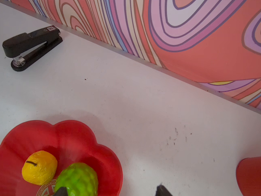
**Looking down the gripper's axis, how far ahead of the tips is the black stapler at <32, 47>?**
roughly 0.311 metres

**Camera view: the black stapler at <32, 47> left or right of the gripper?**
left

